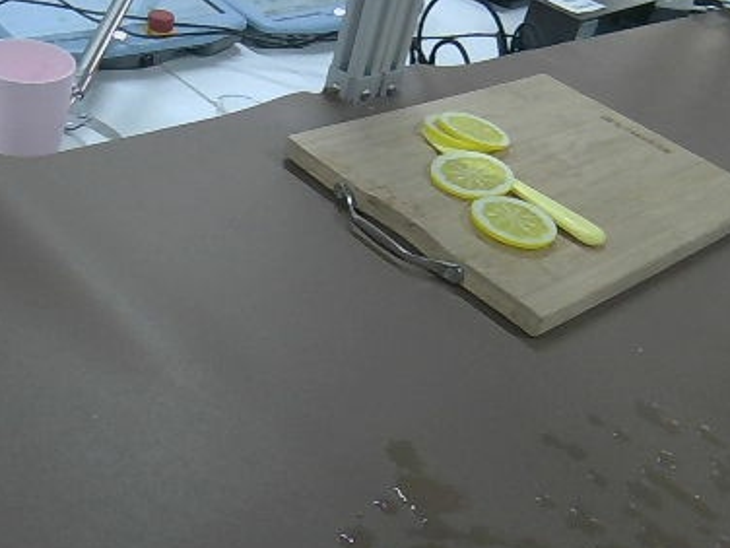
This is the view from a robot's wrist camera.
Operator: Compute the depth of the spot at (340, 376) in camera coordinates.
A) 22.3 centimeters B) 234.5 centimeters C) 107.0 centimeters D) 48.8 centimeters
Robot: D
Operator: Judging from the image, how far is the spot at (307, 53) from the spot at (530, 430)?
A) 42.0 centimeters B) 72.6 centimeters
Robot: B
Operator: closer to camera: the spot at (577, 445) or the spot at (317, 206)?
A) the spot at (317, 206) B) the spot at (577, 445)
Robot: B
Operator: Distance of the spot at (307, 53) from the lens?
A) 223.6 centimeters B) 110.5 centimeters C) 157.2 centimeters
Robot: B
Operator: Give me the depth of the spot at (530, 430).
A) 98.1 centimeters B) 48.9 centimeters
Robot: B
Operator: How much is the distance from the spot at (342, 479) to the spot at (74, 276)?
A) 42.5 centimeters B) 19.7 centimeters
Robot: B
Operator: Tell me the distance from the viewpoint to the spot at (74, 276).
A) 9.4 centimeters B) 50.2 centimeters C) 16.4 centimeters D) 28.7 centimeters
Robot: B
